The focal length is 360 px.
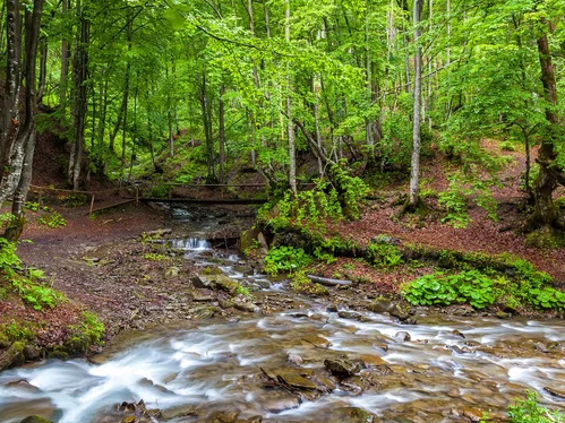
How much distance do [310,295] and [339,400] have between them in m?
5.30

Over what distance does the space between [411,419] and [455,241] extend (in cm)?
869

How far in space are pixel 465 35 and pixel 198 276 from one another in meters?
10.5

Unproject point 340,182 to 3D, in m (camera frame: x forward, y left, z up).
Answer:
(14.15, -2.21, 1.11)

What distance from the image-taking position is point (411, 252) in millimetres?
11057

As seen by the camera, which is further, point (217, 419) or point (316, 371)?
point (316, 371)

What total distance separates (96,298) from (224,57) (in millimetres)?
5585

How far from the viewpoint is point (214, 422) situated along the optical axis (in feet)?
13.6

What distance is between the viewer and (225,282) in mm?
9789

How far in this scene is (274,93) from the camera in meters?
12.5

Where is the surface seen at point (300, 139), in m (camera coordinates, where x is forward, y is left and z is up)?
(19.90, -0.97, 3.90)

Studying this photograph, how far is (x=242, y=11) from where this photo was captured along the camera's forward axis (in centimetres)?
1705

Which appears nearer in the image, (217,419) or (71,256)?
(217,419)

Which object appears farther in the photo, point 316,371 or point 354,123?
point 354,123

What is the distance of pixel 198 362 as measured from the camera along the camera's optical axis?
5996mm

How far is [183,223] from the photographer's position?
18257 mm

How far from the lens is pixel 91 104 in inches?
745

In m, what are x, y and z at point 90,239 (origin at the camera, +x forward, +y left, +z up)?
(13.48, 7.24, -1.04)

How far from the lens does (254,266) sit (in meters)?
12.3

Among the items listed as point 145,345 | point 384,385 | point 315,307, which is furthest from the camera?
point 315,307

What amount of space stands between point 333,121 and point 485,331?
490 inches

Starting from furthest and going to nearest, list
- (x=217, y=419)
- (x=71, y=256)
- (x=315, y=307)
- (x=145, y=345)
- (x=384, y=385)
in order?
(x=71, y=256), (x=315, y=307), (x=145, y=345), (x=384, y=385), (x=217, y=419)

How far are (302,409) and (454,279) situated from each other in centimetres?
687
